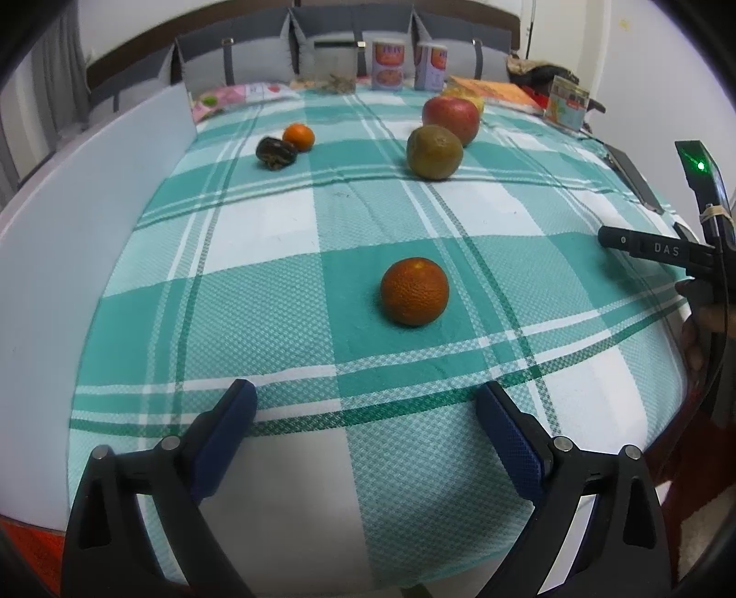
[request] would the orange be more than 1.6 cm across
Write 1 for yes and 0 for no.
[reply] 1
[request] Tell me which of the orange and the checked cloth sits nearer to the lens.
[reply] orange
